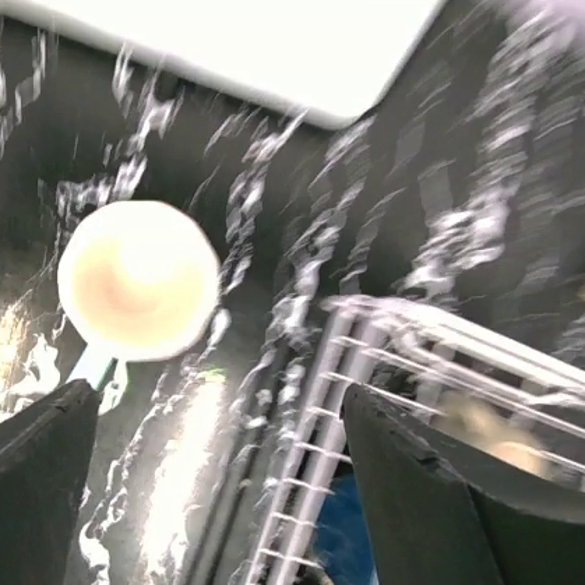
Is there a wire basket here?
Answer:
Yes, there is a white wire basket.
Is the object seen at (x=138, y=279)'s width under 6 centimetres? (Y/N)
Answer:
N
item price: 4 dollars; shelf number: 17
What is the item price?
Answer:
The item price is 4 dollars.
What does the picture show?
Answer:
A gripper's view of a dark, white-veined surface holding a round cream-coloured object with a pale handle-like part, a white wire basket with items inside, and part of a large white object.
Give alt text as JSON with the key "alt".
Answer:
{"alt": "Dark gripper fingers above a black marbled surface with a round pale object, a white wire basket and a white flat-sided object"}
